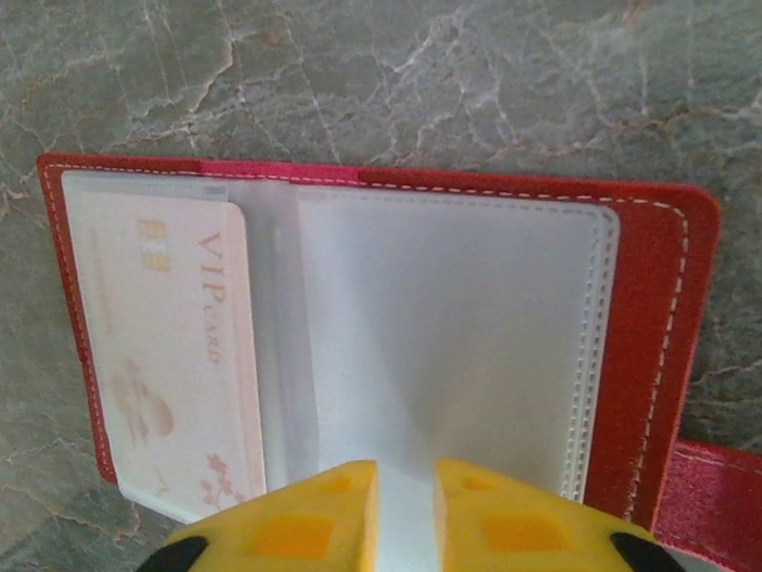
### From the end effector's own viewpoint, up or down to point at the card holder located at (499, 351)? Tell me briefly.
Up, toward the card holder located at (499, 351).

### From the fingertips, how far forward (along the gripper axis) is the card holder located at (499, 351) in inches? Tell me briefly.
Estimated 0.3 inches.

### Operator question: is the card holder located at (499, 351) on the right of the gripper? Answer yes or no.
yes

